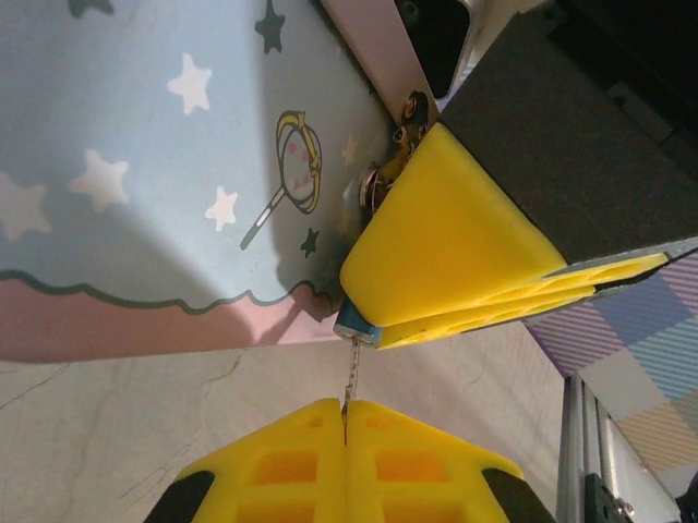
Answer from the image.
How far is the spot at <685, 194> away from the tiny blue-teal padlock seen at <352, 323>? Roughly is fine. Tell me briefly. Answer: Approximately 7 cm.
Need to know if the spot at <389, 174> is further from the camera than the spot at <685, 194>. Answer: yep
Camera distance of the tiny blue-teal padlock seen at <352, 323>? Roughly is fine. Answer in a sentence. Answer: The depth is 9 cm.
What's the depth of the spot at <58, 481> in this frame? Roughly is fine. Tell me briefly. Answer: Approximately 14 cm.
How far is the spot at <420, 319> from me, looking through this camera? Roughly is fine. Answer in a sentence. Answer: I'd estimate 9 cm.
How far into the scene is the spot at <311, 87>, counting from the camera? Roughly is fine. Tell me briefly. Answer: Roughly 7 cm.
